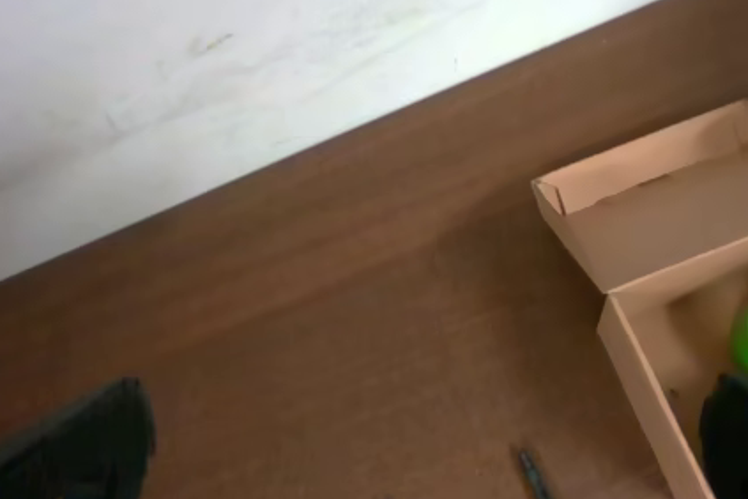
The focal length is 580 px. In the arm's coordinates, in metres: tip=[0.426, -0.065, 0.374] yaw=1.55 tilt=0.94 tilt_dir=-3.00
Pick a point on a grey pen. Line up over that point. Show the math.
Grey pen: pixel (529, 468)
Going straight down, the gripper lands at: (534, 469)
Offset right in the image ≈ -0.003 m
Offset up in the image ≈ 0.001 m
Image right, in the arm's axes = (cos(yaw), sin(yaw)) = (cos(1.55), sin(1.55)) = (0.021, 1.000)
Image up, in the arm's axes = (-sin(yaw), cos(yaw)) = (-1.000, 0.021)
Move = offset right × image right + offset up × image up = -0.003 × (0.021, 1.000) + 0.001 × (-1.000, 0.021) = (-0.001, -0.003) m
Goal = tip + move = (0.426, -0.065) + (-0.001, -0.003) = (0.425, -0.068) m
Distance to move = √((-0.001)² + (-0.003)²) = 0.003 m
Lined up already (within 0.02 m)? 0.003 < 0.02, so yes
